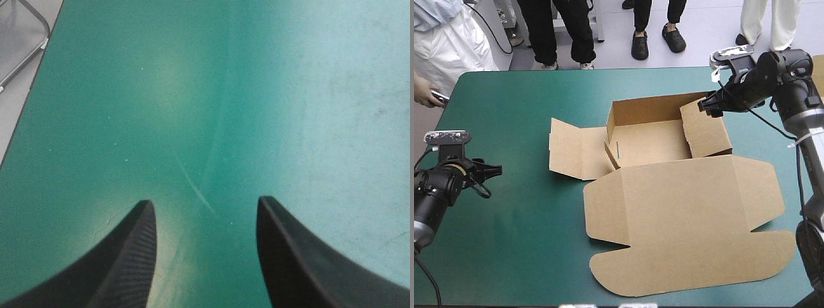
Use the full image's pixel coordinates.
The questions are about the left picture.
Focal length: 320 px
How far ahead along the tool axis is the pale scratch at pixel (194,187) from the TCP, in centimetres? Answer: Approx. 12.7 centimetres.
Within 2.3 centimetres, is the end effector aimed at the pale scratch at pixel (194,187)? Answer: Nope.
